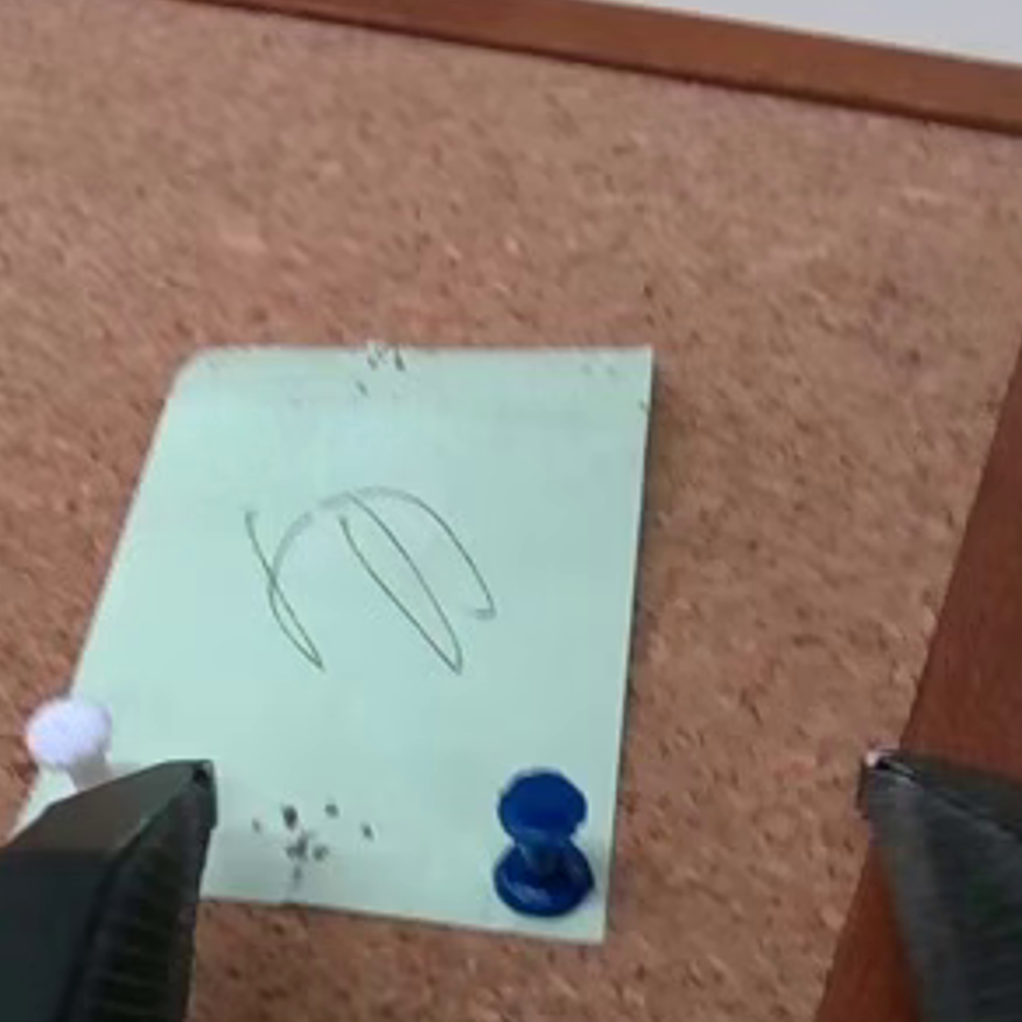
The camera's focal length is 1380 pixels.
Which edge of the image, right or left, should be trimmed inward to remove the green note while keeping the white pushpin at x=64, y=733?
Right.
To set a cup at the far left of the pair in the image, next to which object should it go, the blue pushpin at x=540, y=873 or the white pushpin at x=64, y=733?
The white pushpin.
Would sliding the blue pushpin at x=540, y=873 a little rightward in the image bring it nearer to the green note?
No.
